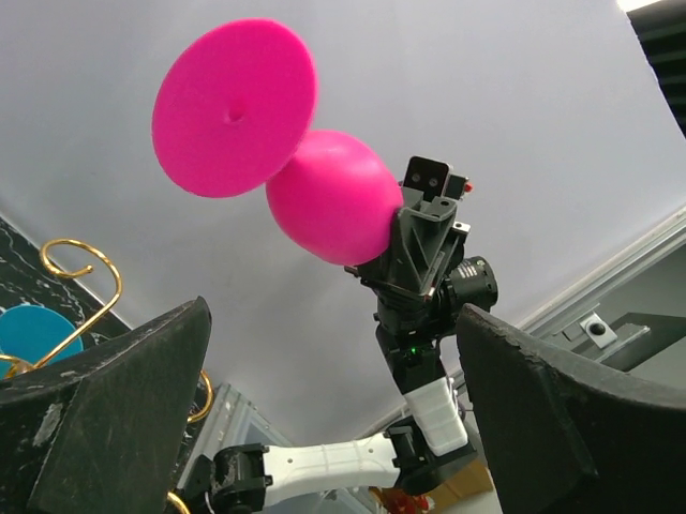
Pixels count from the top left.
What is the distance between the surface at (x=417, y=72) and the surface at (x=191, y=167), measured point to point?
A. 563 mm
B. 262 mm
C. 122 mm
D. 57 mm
A
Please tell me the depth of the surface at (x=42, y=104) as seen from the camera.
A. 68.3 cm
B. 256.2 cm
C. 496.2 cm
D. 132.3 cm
A
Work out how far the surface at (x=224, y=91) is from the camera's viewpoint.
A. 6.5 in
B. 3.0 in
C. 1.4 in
A
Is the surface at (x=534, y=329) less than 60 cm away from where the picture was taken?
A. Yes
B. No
B
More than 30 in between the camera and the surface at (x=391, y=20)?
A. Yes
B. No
B
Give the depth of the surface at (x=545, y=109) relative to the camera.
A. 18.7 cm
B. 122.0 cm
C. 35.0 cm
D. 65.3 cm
D
